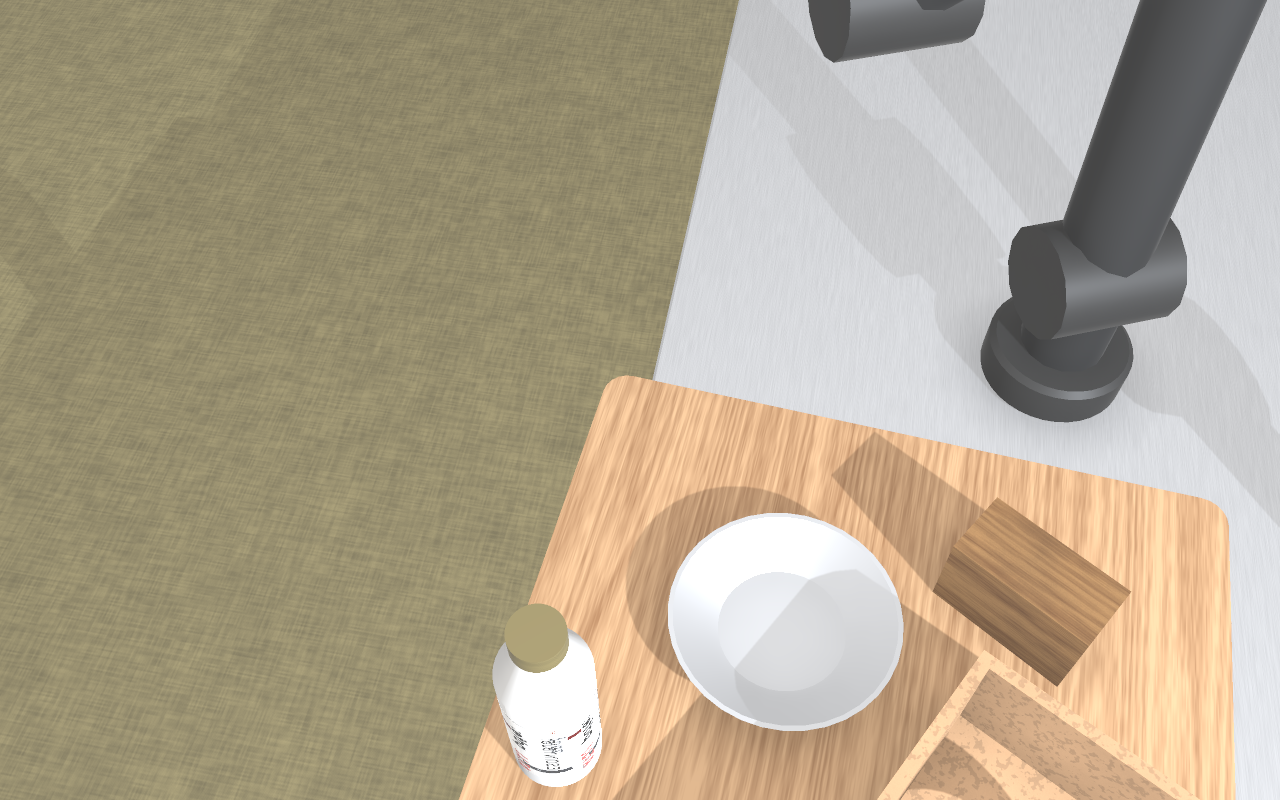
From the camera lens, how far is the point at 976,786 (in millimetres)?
657

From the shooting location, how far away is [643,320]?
191.4 cm

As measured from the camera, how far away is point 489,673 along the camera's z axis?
1.563 meters

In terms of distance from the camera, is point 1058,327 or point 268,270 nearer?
point 1058,327

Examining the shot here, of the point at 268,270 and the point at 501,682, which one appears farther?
the point at 268,270

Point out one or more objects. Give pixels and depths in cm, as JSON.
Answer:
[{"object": "bottle", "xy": [548, 697], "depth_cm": 56.3}, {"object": "plate", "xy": [785, 621], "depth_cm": 71.5}]

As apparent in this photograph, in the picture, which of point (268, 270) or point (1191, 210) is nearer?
point (1191, 210)

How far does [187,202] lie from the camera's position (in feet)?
6.817

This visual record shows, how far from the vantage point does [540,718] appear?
1.872ft

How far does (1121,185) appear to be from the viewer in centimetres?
65.8

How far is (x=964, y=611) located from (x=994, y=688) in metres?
0.089

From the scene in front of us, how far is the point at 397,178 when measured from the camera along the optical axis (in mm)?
2109

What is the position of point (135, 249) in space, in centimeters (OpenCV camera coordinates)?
(-88.2, -26.3, 201.3)

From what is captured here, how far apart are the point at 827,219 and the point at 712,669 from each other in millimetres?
395

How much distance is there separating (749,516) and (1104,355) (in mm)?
278

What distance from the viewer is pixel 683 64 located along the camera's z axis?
228.7 cm

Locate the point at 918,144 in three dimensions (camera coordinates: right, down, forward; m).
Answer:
(0.233, -0.214, 0.965)

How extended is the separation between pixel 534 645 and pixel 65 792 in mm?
1221
